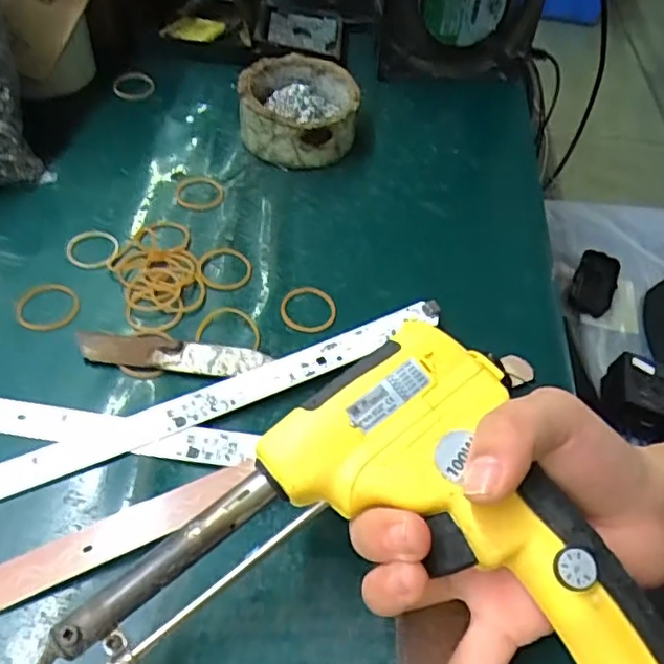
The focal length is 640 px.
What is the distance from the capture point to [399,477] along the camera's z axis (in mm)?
221

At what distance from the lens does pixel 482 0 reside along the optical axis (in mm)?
469

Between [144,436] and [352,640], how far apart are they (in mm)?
128

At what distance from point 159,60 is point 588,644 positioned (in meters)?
0.495

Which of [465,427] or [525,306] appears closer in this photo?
[465,427]

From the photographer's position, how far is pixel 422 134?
0.484m

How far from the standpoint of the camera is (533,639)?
0.225 m

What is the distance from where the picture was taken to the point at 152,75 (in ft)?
1.663

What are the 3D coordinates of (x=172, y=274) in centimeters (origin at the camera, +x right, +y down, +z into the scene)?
(-9.1, -3.2, 36.4)

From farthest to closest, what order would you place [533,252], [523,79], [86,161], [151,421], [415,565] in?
[523,79]
[86,161]
[533,252]
[151,421]
[415,565]

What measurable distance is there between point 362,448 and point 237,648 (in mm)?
96

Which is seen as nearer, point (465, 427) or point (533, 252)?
point (465, 427)

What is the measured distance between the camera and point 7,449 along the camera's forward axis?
0.291m

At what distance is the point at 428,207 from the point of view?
415mm

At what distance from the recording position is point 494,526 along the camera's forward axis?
213 mm

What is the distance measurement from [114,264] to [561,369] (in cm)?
25.9

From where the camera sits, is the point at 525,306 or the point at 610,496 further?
the point at 525,306

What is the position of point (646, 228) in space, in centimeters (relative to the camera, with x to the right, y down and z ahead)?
(48.6, -15.9, 98.8)

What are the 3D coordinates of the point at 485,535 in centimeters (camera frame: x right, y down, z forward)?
(5.1, 6.8, 21.3)

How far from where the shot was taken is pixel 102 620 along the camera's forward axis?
0.679 feet

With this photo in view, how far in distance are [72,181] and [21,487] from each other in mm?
220

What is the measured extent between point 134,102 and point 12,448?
1.016 feet

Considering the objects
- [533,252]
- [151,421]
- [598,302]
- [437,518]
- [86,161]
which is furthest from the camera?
[598,302]
